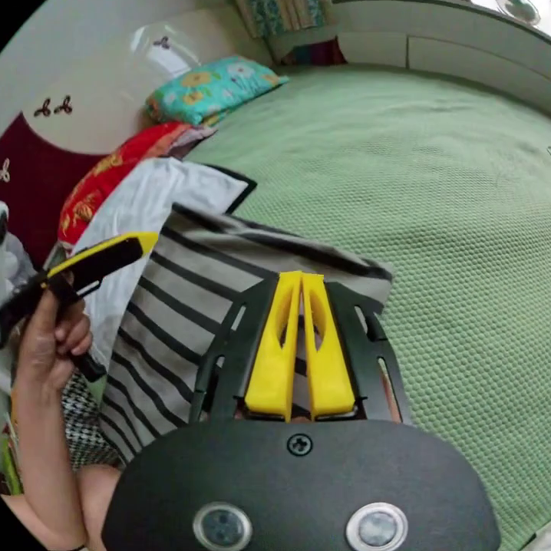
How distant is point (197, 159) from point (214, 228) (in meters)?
0.452

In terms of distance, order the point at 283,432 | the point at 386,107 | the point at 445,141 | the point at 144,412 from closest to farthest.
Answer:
1. the point at 283,432
2. the point at 144,412
3. the point at 445,141
4. the point at 386,107

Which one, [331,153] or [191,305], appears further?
[331,153]

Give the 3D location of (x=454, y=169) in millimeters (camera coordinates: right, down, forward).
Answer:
(328, -206, 283)

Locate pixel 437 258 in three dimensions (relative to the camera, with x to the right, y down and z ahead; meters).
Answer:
(0.207, -0.024, 0.225)

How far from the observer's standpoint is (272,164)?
440 millimetres

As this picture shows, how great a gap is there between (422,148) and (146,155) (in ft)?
2.750

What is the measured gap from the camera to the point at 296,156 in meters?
0.428

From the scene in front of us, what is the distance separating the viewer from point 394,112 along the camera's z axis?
0.451 m

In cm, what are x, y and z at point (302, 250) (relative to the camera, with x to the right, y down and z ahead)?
(3.4, -3.1, 26.8)

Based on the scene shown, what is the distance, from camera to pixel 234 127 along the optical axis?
69.1cm

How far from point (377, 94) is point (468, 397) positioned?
36.03 inches

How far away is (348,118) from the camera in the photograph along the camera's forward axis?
1.558ft

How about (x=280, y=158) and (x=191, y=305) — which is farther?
(x=280, y=158)

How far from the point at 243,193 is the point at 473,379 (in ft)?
1.488

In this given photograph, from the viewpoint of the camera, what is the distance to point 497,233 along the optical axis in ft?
0.655

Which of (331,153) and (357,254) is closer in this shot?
(357,254)

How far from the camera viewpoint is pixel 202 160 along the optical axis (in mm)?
602

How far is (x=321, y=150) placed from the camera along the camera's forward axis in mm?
413

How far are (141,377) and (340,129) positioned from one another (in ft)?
2.115

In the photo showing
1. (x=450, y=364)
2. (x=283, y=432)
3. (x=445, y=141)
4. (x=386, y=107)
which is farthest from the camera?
(x=386, y=107)

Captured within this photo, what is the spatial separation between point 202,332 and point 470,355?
0.315 m

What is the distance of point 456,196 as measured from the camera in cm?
25.3
